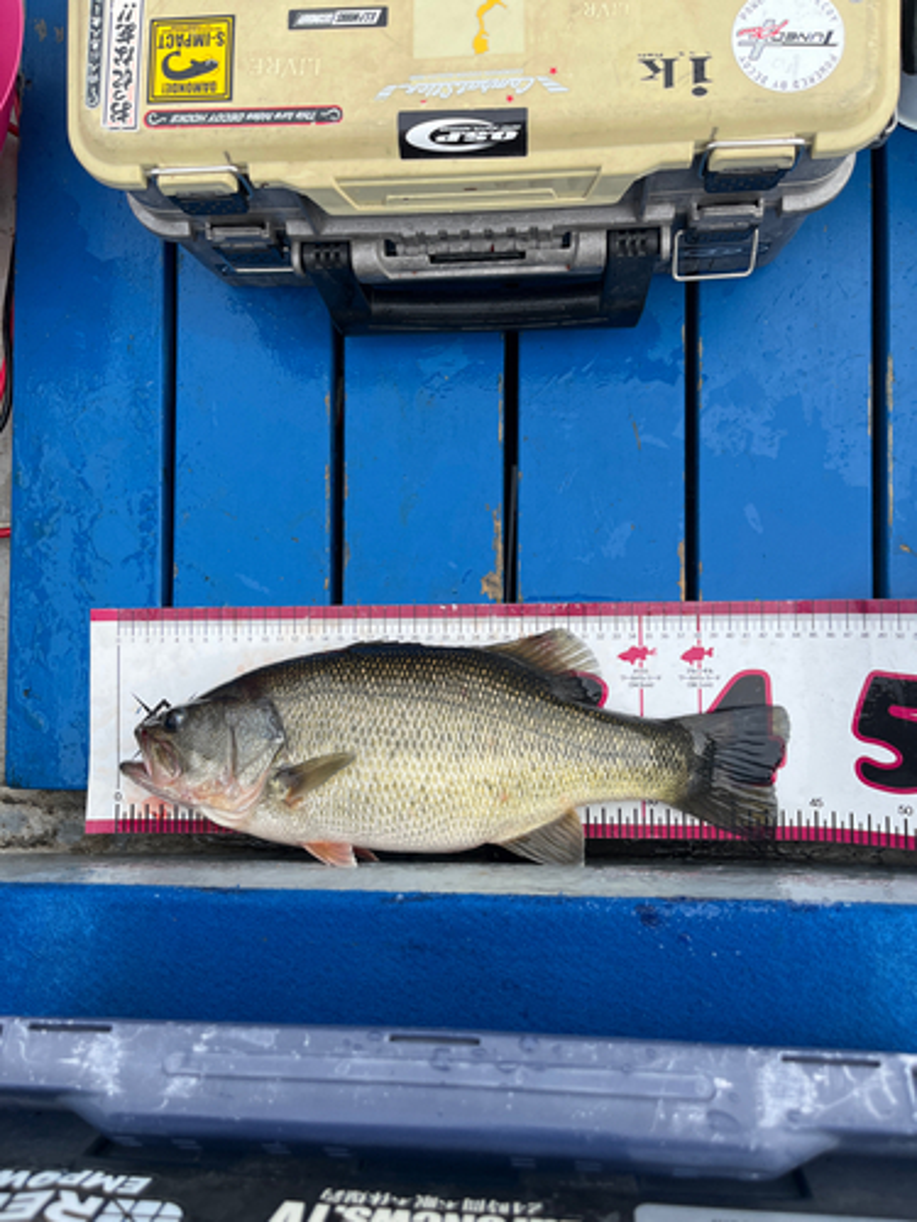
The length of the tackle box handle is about 20 centimetres.
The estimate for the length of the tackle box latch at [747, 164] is 5 centimetres.
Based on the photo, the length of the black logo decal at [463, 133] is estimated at 6 centimetres.
